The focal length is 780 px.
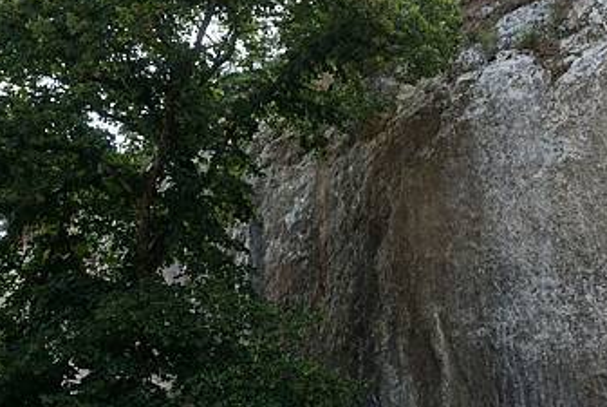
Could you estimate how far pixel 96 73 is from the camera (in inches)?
398

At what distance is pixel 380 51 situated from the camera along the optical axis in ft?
34.8

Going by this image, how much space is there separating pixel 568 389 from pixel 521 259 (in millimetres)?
1689

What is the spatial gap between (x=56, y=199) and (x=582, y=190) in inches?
264

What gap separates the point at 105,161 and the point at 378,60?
3957mm

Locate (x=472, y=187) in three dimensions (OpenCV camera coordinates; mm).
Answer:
(2354, -228, 10762)

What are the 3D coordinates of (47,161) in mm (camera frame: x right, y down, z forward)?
(-3149, -519, 9704)

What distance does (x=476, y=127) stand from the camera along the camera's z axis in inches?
435

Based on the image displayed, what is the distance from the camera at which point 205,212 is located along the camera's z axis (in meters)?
10.9

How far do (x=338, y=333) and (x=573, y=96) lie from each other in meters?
4.92

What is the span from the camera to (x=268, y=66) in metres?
11.7

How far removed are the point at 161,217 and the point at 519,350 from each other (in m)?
5.04

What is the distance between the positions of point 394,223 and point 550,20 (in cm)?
378

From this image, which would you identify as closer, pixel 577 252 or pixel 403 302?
pixel 577 252

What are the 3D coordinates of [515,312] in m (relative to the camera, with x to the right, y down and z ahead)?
(2.66, 1.35, 9.74)

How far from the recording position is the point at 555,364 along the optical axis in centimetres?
922

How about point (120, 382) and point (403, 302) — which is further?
point (403, 302)

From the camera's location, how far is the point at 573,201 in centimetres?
951

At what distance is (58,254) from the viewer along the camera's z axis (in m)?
10.8

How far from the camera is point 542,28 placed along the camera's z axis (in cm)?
1125
